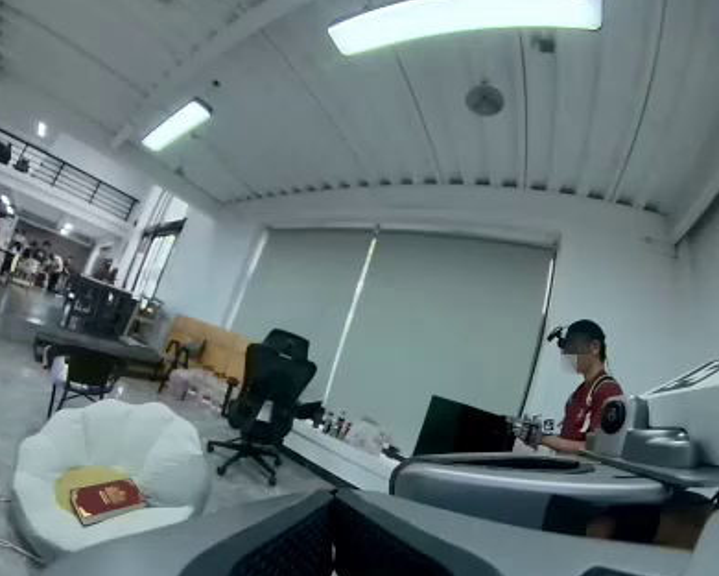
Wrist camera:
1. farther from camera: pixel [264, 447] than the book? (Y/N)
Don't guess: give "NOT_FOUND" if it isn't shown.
Y
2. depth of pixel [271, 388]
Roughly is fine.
190 cm
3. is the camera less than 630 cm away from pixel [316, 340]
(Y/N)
Y
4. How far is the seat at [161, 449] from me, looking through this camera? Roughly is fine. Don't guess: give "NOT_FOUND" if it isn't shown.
96 cm
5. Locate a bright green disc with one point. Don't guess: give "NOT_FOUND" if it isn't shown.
NOT_FOUND
